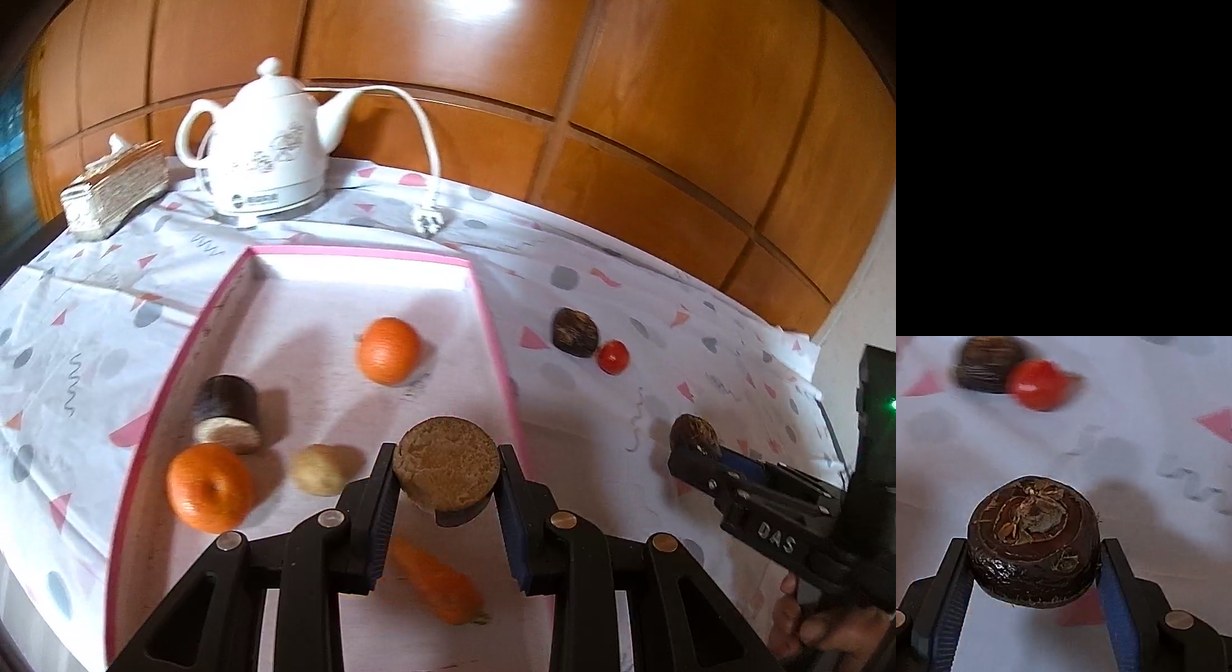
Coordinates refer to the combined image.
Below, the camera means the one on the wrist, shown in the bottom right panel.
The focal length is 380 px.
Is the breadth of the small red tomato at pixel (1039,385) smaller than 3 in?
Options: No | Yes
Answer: Yes
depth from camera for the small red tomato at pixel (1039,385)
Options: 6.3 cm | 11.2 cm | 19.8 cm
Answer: 19.8 cm
